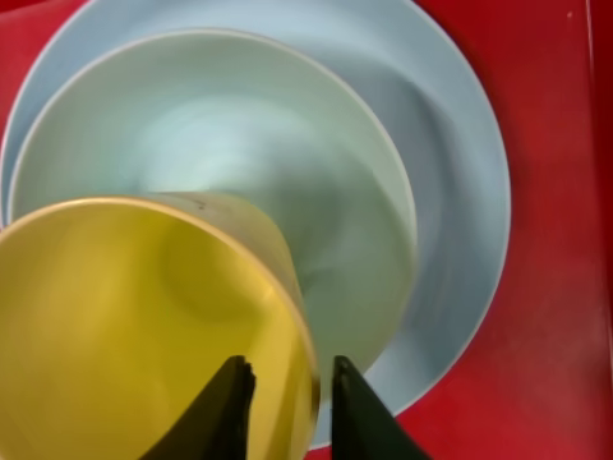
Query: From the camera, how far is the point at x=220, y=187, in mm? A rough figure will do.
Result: 165 mm
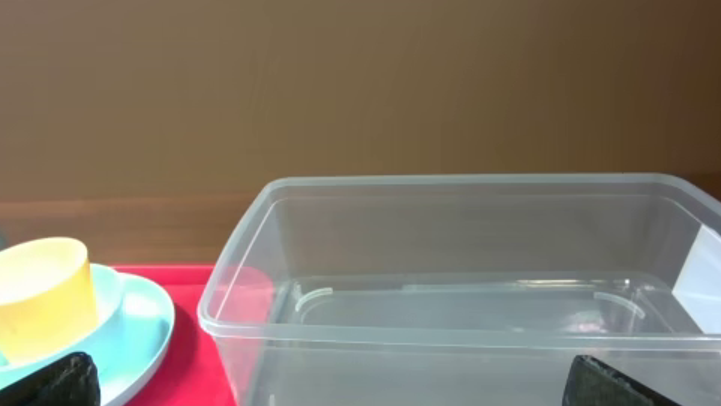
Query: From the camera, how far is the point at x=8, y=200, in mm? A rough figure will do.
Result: 637 mm
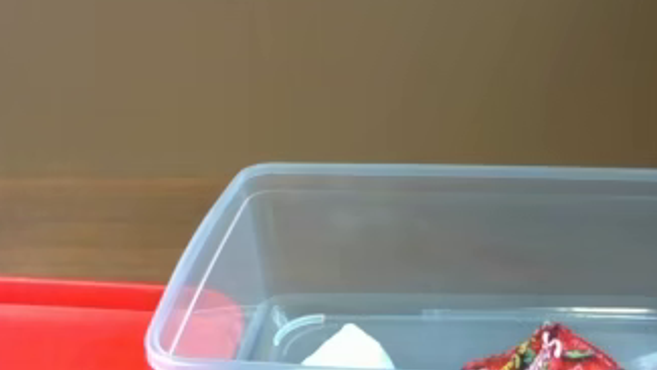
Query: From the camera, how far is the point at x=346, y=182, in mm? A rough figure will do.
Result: 383 mm
